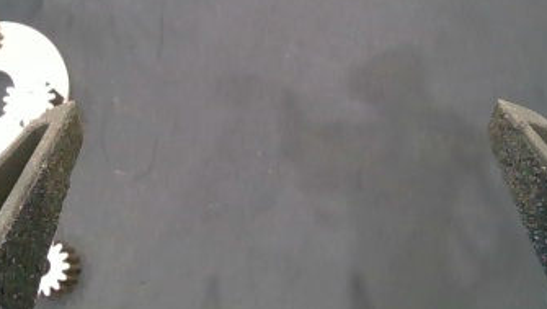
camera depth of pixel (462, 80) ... 0.438 m
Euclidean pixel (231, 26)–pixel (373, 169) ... 0.170 m
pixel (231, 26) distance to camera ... 0.455 m
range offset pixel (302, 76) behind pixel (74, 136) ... 0.323 m
